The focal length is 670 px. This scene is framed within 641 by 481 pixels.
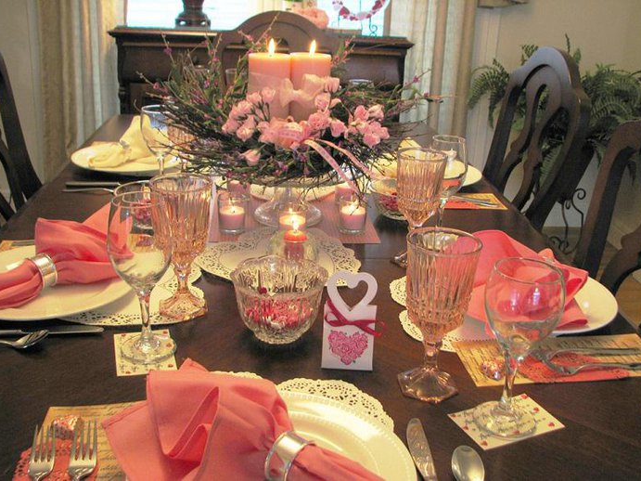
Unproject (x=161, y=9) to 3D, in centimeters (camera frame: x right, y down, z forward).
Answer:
(-80, -116, 338)

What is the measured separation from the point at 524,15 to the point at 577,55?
375 millimetres

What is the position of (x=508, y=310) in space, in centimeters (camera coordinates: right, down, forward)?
(21, 8, 76)

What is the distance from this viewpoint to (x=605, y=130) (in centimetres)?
326

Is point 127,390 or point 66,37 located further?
point 66,37

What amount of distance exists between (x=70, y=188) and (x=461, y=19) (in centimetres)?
237

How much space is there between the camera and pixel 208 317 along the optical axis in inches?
39.4

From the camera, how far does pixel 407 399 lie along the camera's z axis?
0.81 m

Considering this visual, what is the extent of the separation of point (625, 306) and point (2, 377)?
8.96ft

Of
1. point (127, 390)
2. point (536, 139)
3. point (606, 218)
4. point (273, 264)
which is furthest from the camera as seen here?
point (536, 139)

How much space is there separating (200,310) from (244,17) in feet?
8.82

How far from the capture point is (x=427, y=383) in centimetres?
84

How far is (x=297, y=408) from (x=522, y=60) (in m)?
3.10

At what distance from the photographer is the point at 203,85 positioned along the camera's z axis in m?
1.26

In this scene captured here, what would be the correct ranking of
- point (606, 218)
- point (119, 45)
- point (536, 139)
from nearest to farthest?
point (606, 218) → point (536, 139) → point (119, 45)

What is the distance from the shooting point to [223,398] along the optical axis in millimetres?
617

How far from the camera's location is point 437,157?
118 cm

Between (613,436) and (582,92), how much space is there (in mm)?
1085

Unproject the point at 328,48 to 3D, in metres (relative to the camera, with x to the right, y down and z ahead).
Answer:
(0.03, -0.73, 2.56)

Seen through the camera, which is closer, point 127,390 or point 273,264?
point 127,390

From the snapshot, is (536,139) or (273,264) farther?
(536,139)

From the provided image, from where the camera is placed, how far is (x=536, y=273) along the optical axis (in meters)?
0.80

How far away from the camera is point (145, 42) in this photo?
2.98 meters
